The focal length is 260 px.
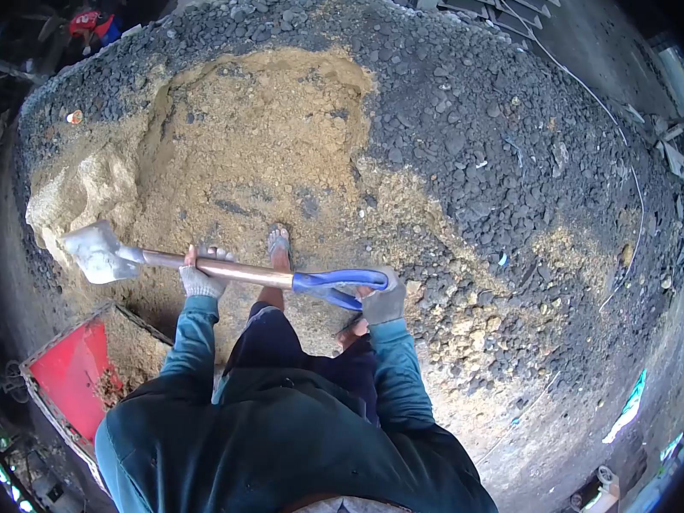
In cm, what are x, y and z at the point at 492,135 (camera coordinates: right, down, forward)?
(53.0, -42.1, 74.2)

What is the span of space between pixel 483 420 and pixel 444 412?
0.352 metres

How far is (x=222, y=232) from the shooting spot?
4.025 feet

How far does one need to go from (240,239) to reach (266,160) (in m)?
0.402

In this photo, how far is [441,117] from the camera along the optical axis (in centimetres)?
75.1

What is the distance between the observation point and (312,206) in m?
1.206

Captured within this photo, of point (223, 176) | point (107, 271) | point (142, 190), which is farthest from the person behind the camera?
point (223, 176)

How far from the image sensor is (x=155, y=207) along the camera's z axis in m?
1.048

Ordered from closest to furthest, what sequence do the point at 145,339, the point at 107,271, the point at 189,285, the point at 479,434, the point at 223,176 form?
the point at 189,285 → the point at 107,271 → the point at 145,339 → the point at 223,176 → the point at 479,434

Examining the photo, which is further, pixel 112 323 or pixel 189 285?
pixel 112 323

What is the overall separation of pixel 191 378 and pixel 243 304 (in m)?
0.968

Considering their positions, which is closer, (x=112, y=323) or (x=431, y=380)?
(x=112, y=323)

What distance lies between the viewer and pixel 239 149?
3.641 feet

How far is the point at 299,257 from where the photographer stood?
1.236m

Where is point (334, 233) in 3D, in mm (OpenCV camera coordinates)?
(-35, -107, 1211)

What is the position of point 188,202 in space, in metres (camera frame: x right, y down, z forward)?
(-0.782, -0.279, 1.158)

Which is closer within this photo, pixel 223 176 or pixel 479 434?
pixel 223 176

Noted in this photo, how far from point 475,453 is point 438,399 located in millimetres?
839

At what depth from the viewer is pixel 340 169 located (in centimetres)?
110.9

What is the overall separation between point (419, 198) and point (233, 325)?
1.067 m

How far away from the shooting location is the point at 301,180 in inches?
46.37

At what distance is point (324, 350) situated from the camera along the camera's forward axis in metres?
1.262

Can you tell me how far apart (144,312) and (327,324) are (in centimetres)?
108.1
